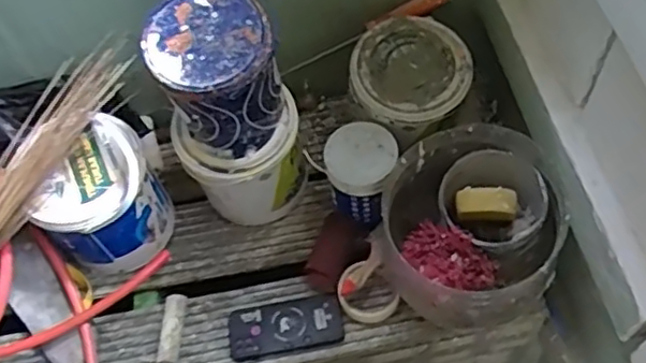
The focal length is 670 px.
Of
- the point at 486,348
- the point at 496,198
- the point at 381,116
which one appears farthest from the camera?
the point at 486,348

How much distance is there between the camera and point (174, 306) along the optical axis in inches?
39.32

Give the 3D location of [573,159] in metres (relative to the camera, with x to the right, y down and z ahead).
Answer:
(0.307, -0.027, 0.802)

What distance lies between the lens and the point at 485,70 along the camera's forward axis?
112.3 cm

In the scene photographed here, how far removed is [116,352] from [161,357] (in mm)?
81

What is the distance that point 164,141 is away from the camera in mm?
1157

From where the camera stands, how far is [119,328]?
102.6 centimetres

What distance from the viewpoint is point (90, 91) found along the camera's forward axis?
0.885m

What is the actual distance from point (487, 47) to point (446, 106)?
0.195 metres

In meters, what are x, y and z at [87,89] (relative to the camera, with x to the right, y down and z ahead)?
(-0.303, -0.119, 0.882)

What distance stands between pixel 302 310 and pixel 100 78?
1.420 feet

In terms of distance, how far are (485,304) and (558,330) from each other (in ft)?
0.691

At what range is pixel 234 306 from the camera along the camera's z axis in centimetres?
103.7

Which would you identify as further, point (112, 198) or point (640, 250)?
point (112, 198)

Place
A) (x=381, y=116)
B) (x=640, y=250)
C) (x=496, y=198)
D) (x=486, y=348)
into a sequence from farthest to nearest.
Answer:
(x=486, y=348), (x=381, y=116), (x=496, y=198), (x=640, y=250)

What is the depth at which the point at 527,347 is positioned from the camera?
3.680 feet

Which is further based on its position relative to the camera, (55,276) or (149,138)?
(149,138)

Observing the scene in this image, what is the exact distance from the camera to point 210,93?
2.602ft

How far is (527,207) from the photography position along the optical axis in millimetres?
972

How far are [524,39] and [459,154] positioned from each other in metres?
0.202

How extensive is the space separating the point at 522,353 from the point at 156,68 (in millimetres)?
768

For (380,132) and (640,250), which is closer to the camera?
(640,250)

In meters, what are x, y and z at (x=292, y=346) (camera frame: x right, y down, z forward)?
(-0.043, 0.238, 0.975)
